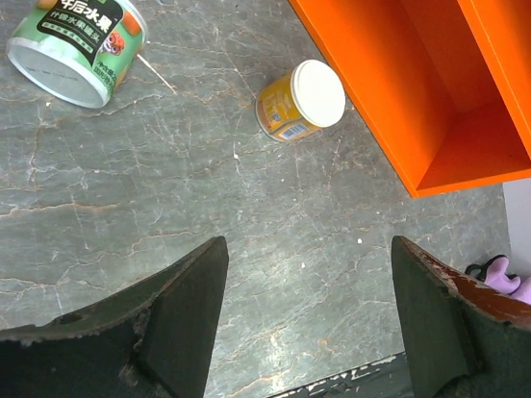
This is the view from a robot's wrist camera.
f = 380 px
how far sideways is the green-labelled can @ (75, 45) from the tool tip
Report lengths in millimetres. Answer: 150 mm left
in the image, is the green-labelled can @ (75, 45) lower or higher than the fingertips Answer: higher
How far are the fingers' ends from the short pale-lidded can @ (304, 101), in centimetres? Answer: 23.2 cm
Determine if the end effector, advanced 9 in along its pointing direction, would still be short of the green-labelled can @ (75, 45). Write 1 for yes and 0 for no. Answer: 0
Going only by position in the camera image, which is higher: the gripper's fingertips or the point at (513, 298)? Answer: the gripper's fingertips
